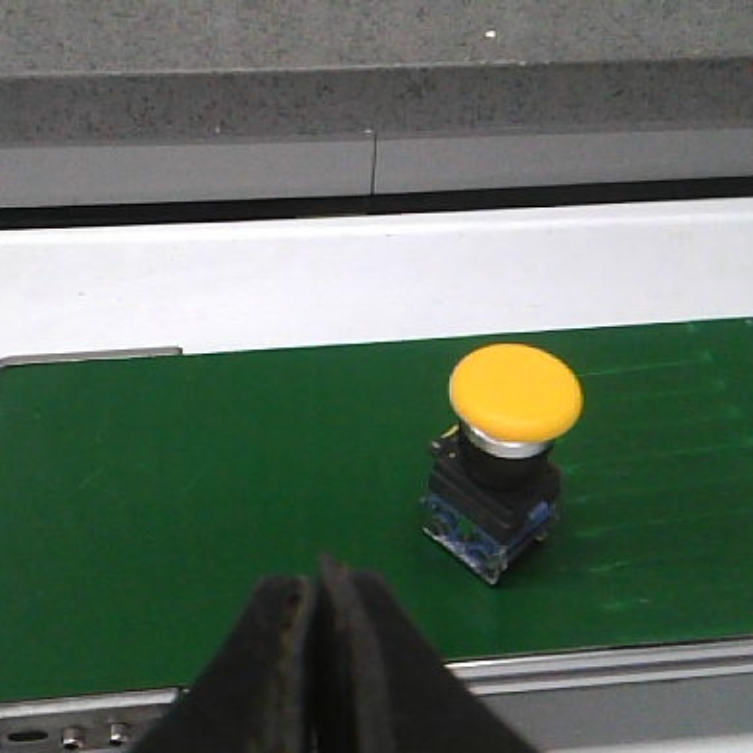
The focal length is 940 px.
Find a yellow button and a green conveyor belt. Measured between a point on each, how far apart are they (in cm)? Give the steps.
Yellow button: pixel (515, 392), depth ≈ 27.7 cm
Green conveyor belt: pixel (742, 460), depth ≈ 35.1 cm
Difference across the image ≈ 10.2 cm
Depth difference = 35.1 - 27.7 = 7.4 cm
Distance = √(difference across the image² + depth difference²) = √(10.2² + 7.4²) = 12.6 cm
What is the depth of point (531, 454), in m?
0.282
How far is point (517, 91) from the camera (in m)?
0.518
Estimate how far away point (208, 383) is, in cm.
38.1
